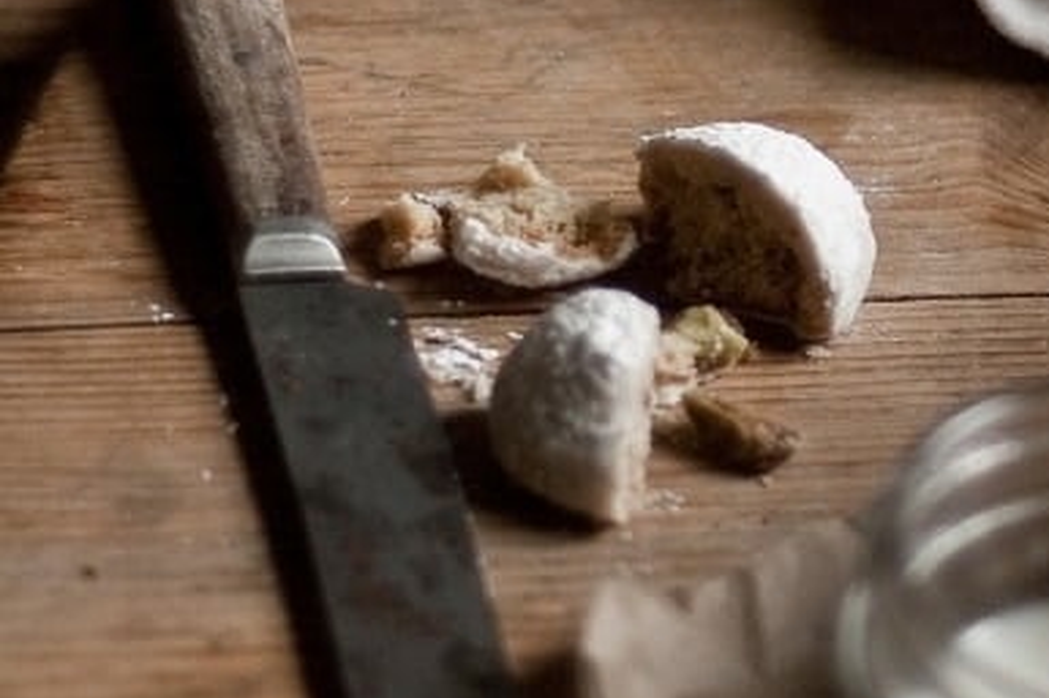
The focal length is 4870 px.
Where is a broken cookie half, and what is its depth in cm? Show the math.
Location: (758, 224)
Endpoints: (641, 140), (862, 301)
Size in the image = √((862 − 641)² + (301 − 140)²) = 273 px
True size ≈ 4.2 cm
Depth = focal length × true size / size in the image = 4870 × 4.2 / 273 = 74.9 cm
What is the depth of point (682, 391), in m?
0.737
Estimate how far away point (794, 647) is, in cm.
68.9
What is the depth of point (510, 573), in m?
0.702
